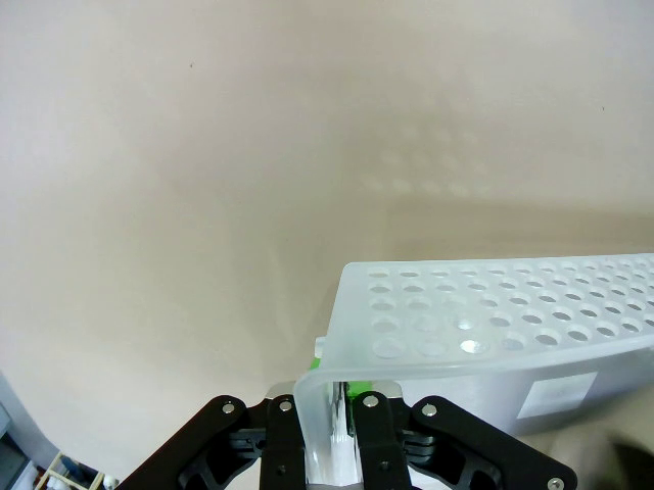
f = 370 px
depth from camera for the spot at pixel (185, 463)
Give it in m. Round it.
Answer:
Around 0.07 m.
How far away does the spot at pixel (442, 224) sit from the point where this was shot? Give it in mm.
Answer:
158 mm.
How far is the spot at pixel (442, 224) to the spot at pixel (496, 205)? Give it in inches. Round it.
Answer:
~1 in
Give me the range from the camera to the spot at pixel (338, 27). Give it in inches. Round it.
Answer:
It's 5 in away.
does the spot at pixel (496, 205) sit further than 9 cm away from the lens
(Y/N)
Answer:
Y
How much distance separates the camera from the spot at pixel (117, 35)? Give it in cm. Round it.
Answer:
Looks like 13 cm.
